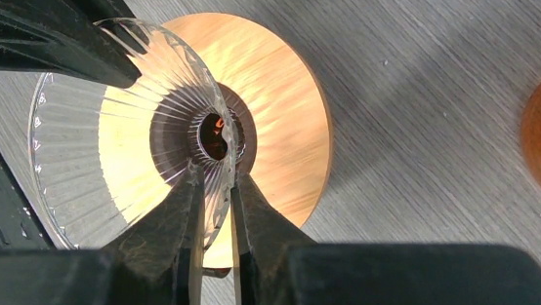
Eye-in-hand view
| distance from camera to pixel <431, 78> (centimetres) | 25.0 |
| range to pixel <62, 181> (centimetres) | 17.9 |
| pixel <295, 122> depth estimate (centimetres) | 18.0 |
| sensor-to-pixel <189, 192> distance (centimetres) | 11.7 |
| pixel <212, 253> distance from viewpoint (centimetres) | 19.4 |
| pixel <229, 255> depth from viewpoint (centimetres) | 19.3 |
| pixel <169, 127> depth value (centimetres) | 19.9 |
